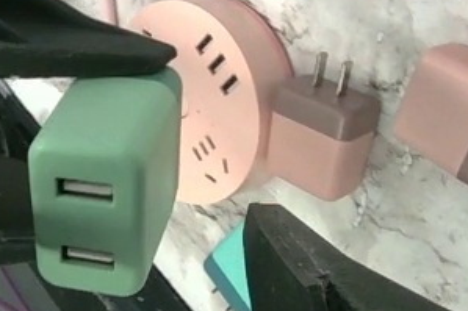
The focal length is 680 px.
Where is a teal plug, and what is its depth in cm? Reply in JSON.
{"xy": [102, 158], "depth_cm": 14.3}
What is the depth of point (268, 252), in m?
0.122
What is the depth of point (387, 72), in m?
0.291
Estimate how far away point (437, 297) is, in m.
0.297
